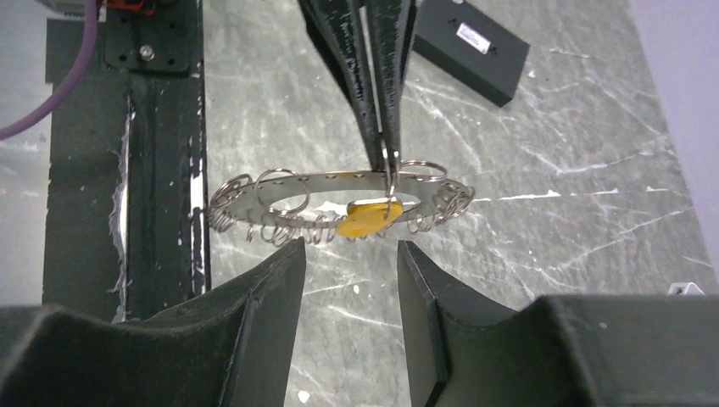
> Please say if the black box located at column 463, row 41 is on the left or right of the tool.
Relative to the end effector, the black box falls on the right.
> What advance is still needed to bring the fingertips level with the black box?
To be level with the black box, the gripper must still advance 372 millimetres.
